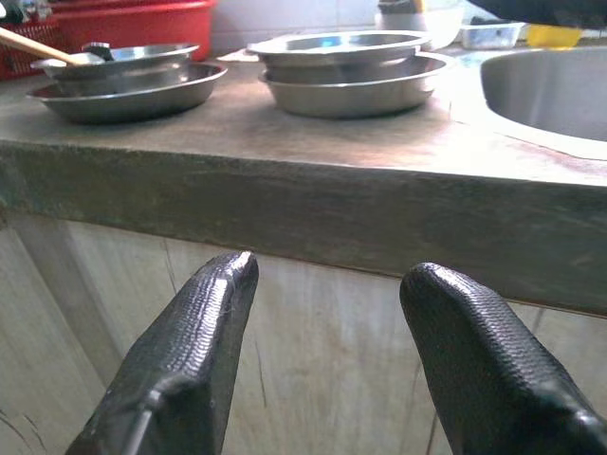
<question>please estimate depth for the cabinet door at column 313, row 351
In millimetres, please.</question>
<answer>364 mm.</answer>
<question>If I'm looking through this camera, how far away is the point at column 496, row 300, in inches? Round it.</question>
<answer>3 in.</answer>
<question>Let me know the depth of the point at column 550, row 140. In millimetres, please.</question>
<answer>240 mm.</answer>
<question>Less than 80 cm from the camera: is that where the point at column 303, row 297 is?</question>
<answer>Yep.</answer>
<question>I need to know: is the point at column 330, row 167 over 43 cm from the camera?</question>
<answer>Nope.</answer>
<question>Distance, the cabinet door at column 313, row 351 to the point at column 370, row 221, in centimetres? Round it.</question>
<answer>18 cm.</answer>
